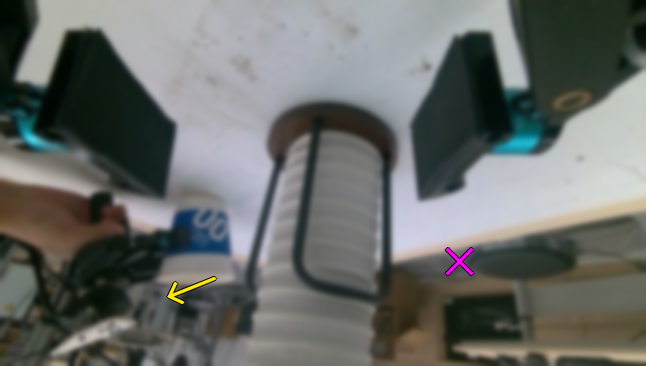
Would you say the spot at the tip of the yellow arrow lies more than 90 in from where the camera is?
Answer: Yes
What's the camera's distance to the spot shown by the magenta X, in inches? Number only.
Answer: 90.3
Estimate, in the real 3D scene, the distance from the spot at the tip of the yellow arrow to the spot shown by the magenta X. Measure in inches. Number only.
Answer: 139.8
